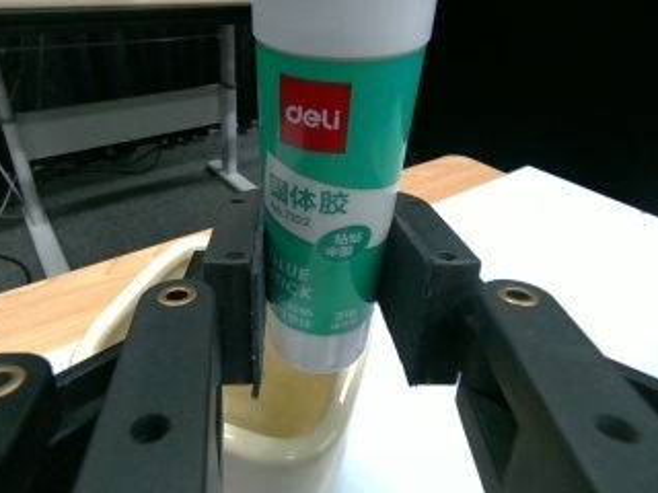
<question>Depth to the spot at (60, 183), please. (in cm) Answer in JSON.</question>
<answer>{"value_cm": 165.8}</answer>
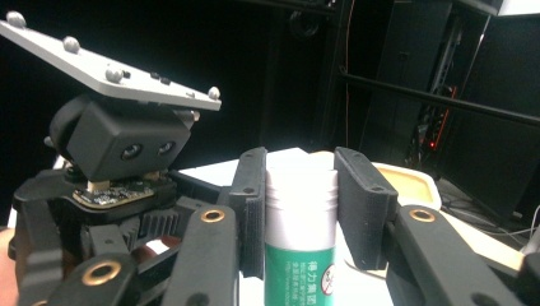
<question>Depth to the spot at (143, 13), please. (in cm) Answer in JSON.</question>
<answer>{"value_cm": 93.4}</answer>
